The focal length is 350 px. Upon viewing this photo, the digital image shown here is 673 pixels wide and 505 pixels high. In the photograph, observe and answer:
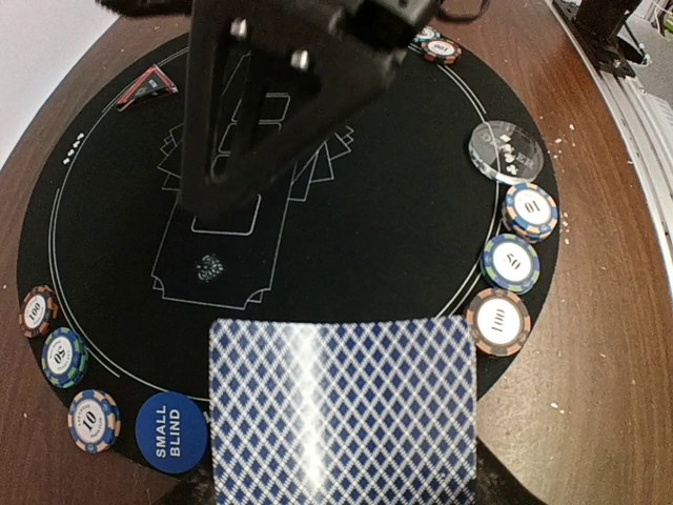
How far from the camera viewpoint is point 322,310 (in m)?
0.203

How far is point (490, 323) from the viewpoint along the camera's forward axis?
0.602 feet

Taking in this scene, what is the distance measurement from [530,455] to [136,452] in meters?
0.233

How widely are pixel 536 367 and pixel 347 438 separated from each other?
0.548ft

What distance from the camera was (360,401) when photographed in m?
0.071

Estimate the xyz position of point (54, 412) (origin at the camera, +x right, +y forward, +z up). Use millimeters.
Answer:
(-206, 176, -106)

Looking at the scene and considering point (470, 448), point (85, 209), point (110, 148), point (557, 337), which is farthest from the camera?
point (110, 148)

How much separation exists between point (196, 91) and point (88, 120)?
321 millimetres

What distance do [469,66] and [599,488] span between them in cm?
36.8

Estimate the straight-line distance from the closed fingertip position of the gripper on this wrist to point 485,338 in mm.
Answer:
115

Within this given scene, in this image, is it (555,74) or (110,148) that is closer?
(110,148)

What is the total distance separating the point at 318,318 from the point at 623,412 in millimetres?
211

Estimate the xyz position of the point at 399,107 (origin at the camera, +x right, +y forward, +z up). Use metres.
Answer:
(0.044, 0.271, 0.128)

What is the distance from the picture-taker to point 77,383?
0.597 ft

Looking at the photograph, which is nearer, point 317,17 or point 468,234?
point 317,17

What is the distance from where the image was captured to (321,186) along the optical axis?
0.239 m

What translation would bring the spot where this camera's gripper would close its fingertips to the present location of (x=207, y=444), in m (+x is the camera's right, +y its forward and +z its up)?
(-0.078, 0.076, -0.048)

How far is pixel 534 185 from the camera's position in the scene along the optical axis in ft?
0.724

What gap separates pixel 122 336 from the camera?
0.198 m

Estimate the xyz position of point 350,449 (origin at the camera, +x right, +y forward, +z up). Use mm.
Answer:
(1, 67, -39)

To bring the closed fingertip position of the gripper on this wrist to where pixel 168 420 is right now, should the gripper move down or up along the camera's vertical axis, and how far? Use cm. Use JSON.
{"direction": "down", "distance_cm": 3.7}

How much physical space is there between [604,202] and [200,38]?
0.973 ft

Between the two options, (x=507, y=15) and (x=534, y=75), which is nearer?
(x=534, y=75)

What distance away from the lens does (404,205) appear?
231 millimetres

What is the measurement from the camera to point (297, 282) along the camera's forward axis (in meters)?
0.211

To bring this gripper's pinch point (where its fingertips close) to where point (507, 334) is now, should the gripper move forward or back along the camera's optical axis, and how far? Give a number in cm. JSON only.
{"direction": "forward", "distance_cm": 8.7}

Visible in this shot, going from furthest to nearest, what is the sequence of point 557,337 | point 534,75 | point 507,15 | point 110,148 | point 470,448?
1. point 507,15
2. point 534,75
3. point 110,148
4. point 557,337
5. point 470,448
